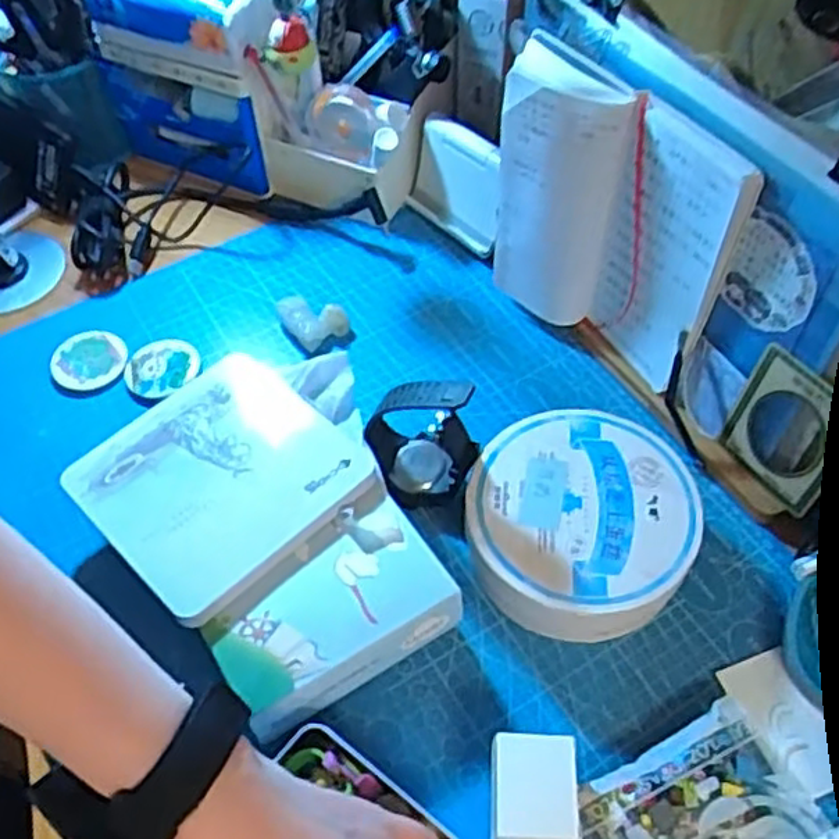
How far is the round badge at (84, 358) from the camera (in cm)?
66.4
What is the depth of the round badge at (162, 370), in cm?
65.7
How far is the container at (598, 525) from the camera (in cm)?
54.1
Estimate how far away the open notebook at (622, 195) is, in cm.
58.6
